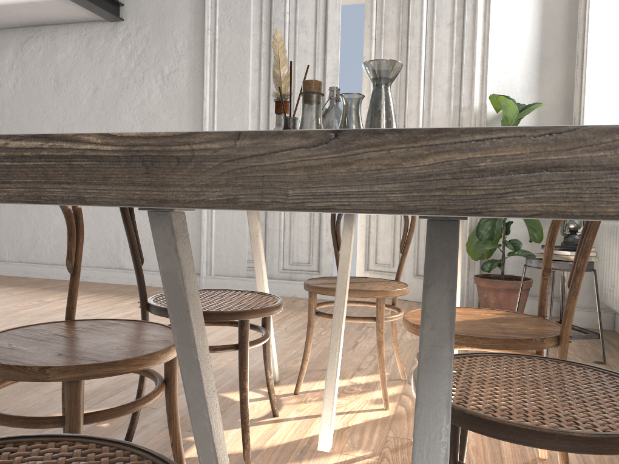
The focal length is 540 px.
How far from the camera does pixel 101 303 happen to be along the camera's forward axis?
4056 mm

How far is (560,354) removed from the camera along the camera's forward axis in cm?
135

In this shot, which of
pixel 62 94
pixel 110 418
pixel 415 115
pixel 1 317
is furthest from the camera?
pixel 62 94

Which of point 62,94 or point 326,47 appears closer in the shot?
point 326,47

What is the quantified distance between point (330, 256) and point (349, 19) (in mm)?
40730

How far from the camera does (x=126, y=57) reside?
5009 mm

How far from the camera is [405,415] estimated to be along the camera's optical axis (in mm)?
1986

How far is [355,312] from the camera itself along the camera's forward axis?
3996mm

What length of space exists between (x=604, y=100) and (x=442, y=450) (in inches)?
146

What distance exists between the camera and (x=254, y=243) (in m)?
2.07

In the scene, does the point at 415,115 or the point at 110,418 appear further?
the point at 415,115

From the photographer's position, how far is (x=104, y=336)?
1.23 meters

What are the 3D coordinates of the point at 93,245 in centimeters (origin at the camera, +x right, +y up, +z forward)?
(-208, -13, 518)

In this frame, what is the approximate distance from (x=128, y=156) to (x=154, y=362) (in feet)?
3.15

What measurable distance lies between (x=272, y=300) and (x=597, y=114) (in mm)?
2918

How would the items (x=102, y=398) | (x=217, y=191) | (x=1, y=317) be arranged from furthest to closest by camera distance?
(x=1, y=317) > (x=102, y=398) > (x=217, y=191)

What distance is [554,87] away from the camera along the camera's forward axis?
4.00m

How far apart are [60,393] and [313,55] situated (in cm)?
339

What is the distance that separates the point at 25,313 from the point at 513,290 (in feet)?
10.8

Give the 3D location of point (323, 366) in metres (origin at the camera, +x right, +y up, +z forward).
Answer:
(0.07, -0.65, 2.58)

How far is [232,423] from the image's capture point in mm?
1865

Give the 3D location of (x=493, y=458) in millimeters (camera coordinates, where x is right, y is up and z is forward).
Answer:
(565, -699, 1649)

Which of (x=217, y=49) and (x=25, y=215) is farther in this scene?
(x=25, y=215)
